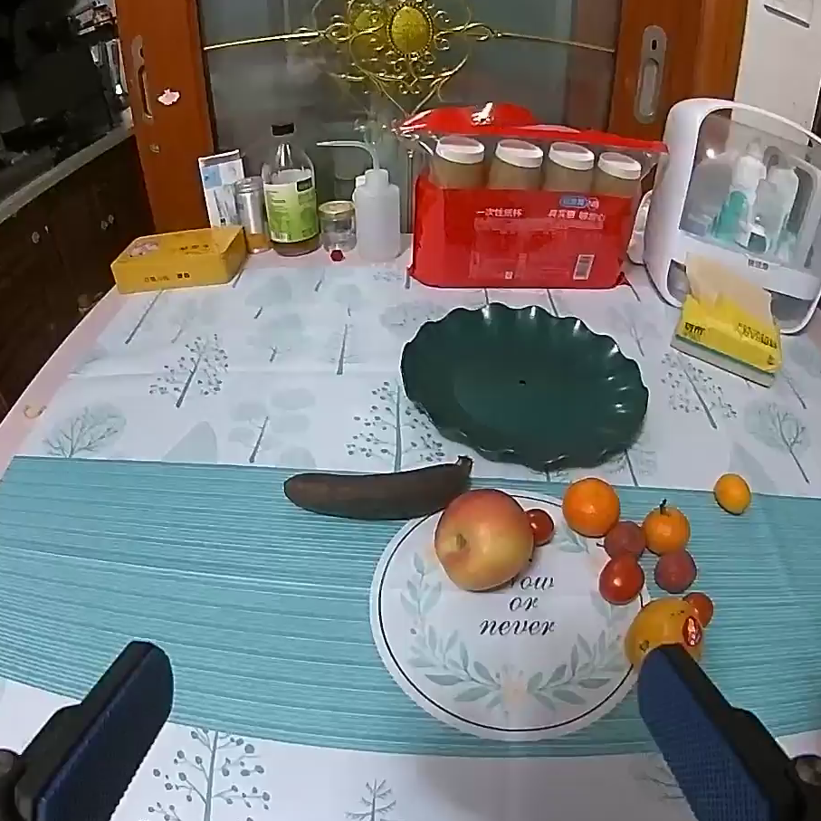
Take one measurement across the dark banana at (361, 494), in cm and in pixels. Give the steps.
True size ≈ 13.6 cm
Opposite edges: (293, 502), (468, 484)
Size in the image = √((468 - 293)² + (502 - 484)²) = 176 px
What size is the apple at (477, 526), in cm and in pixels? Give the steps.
True size ≈ 6.6 cm
Opposite edges: (461, 494), (505, 583)
Size in the image = √((505 - 461)² + (583 - 494)²) = 99 px
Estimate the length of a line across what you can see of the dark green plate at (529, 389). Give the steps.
True size ≈ 24.0 cm
Opposite edges: (402, 357), (645, 412)
Size in the image = √((645 - 402)² + (412 - 357)²) = 249 px
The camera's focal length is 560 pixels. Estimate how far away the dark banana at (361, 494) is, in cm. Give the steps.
Depth = focal length · true size / size in the image = 560 · 13.6 / 176 = 43.3 cm
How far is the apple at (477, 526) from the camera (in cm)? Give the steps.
Depth = focal length · true size / size in the image = 560 · 6.6 / 99 = 37.3 cm
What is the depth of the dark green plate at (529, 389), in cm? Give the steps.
Depth = focal length · true size / size in the image = 560 · 24.0 / 249 = 54.0 cm
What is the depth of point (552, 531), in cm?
40.6
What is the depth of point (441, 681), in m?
0.344
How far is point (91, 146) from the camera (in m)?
1.508
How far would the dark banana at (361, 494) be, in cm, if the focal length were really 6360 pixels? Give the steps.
Depth = focal length · true size / size in the image = 6360 · 13.6 / 176 = 491.5 cm
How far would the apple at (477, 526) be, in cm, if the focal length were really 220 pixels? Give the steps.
Depth = focal length · true size / size in the image = 220 · 6.6 / 99 = 14.7 cm
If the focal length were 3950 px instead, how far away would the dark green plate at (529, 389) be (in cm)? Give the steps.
Depth = focal length · true size / size in the image = 3950 · 24.0 / 249 = 380.7 cm
